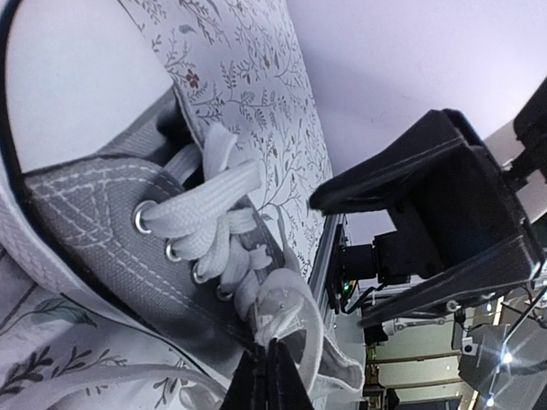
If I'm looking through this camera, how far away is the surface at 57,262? about 64 mm
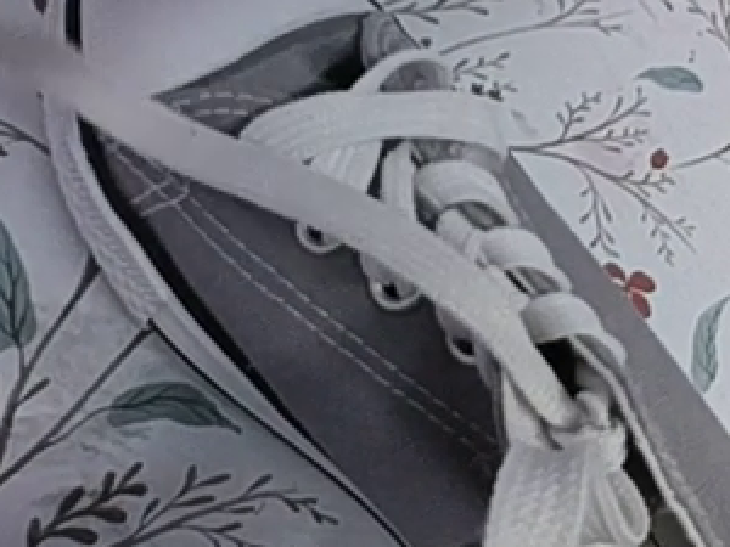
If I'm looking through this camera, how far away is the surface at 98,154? about 151 mm
